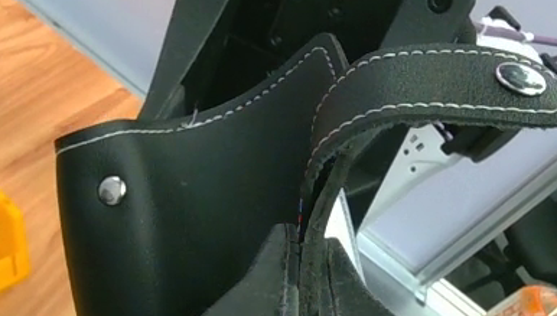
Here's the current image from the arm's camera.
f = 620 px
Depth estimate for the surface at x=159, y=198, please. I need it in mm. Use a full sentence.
The camera is separated from the surface at x=159, y=198 by 158 mm.
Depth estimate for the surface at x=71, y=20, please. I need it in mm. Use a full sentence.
The camera is separated from the surface at x=71, y=20 by 1004 mm.
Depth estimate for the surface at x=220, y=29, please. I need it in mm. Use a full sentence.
The camera is separated from the surface at x=220, y=29 by 204 mm.
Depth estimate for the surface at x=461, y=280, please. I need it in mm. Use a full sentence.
The camera is separated from the surface at x=461, y=280 by 2683 mm.
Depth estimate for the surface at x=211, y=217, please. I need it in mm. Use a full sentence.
The camera is separated from the surface at x=211, y=217 by 160 mm.
